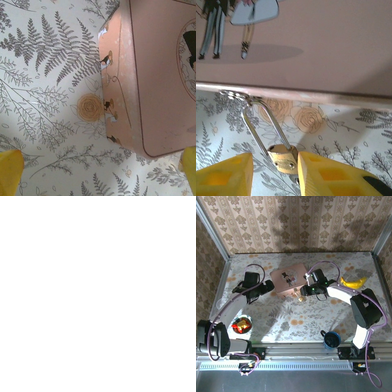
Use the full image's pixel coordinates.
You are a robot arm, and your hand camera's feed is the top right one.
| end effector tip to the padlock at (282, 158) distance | 52 mm. |
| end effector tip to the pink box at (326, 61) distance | 61 mm. |
